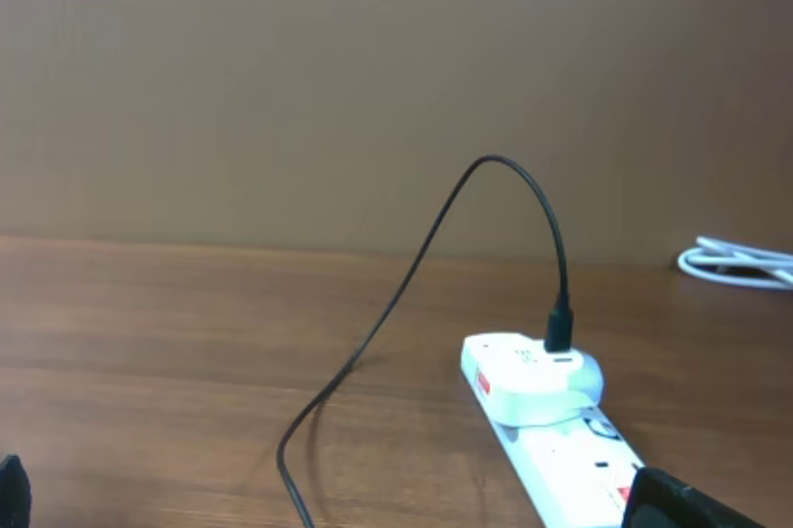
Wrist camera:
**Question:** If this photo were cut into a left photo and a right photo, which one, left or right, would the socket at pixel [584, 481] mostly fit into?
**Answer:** Right

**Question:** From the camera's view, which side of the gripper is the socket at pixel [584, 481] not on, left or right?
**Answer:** Left

